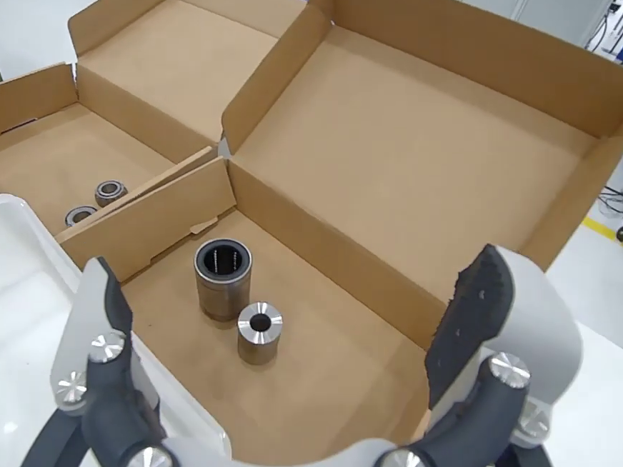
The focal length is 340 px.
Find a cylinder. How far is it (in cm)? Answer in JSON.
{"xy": [223, 288], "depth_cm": 28.5}
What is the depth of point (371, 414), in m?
0.288
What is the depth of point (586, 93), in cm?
26.5
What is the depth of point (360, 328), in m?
0.337
